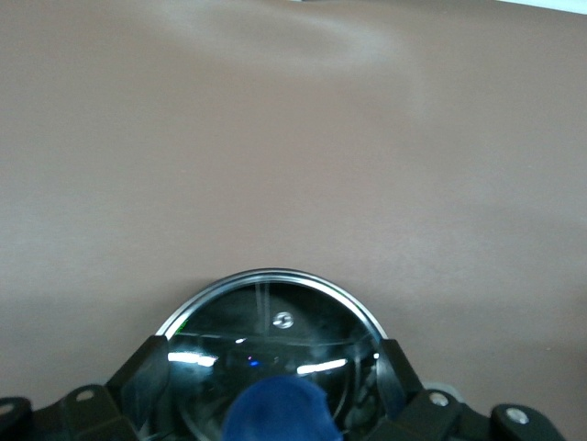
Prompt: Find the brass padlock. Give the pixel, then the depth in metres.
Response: Not in the image.

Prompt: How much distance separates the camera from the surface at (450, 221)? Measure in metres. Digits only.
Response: 0.357

